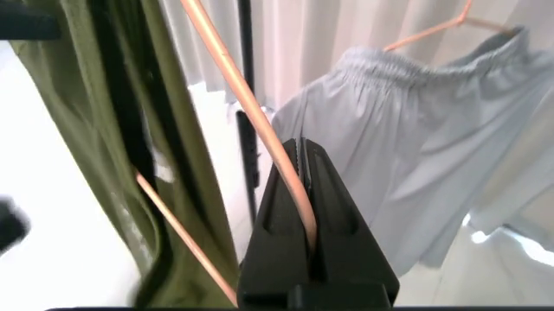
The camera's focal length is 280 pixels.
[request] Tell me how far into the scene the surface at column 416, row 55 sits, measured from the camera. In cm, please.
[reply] Approximately 102.0 cm
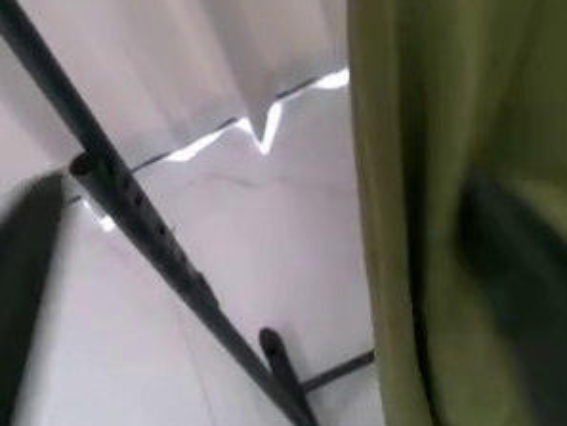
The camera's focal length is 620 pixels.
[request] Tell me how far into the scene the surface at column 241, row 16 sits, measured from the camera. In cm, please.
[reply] Approximately 127.9 cm
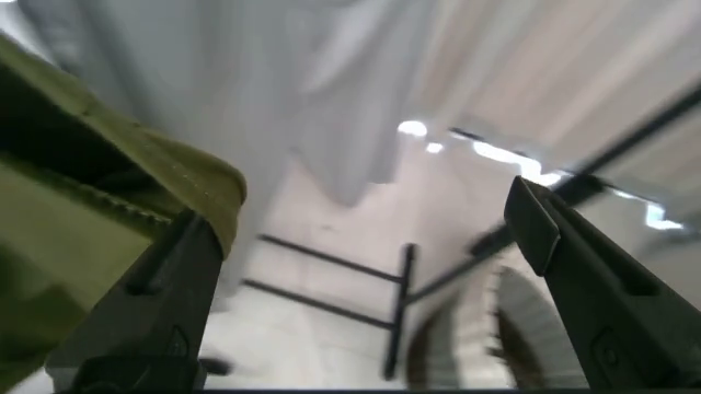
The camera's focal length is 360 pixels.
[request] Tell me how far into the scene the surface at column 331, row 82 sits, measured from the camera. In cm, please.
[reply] Approximately 48.1 cm
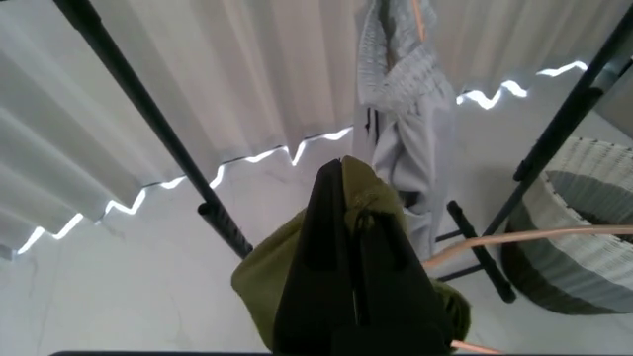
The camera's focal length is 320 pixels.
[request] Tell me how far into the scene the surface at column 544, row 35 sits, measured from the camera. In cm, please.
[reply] Approximately 142.4 cm
